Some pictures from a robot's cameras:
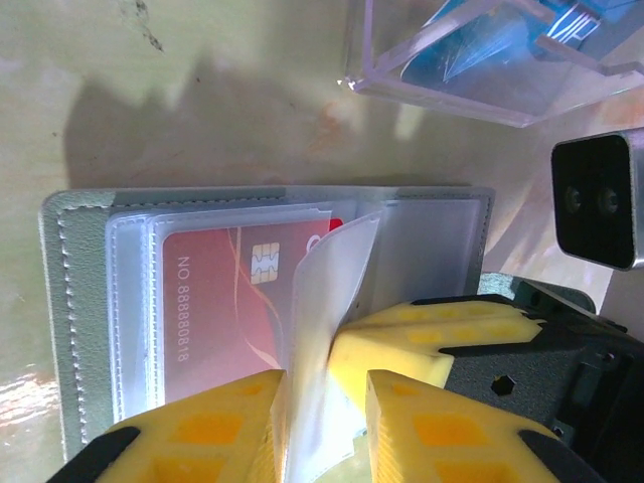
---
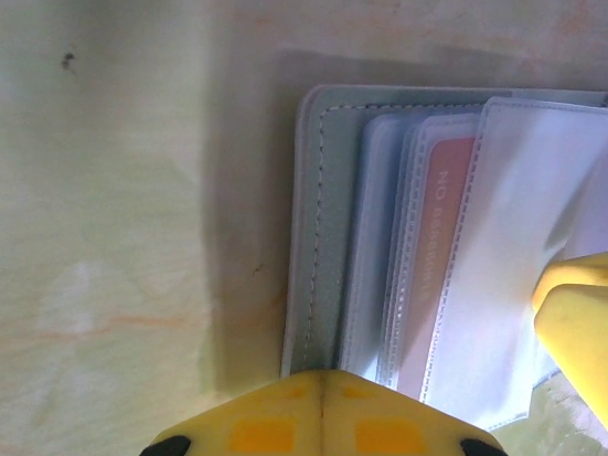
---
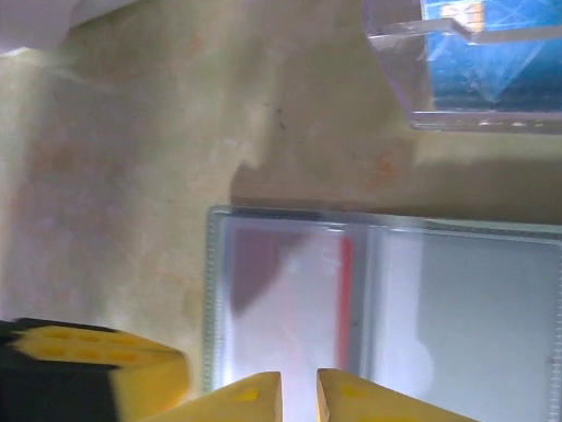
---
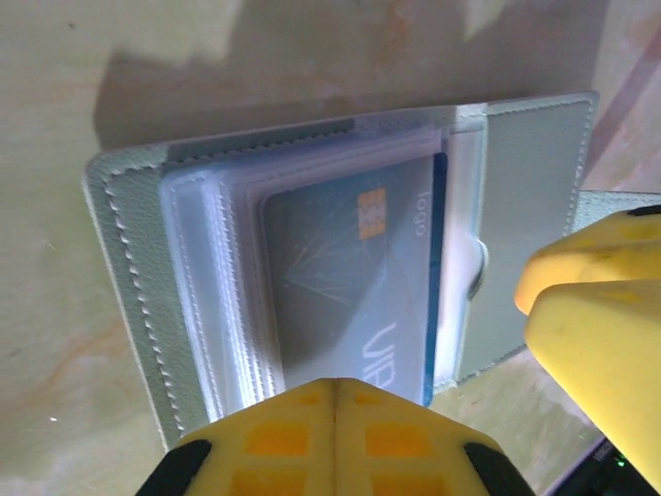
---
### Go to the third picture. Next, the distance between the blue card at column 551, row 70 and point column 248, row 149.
about 122 mm

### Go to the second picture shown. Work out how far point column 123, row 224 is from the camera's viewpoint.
about 65 mm

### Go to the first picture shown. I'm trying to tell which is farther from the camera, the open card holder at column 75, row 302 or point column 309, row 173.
point column 309, row 173

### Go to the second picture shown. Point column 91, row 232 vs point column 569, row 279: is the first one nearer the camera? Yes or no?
yes

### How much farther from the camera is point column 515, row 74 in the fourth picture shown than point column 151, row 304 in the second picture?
58 mm

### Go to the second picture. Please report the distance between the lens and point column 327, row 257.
about 81 mm

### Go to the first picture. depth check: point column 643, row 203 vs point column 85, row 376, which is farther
point column 643, row 203

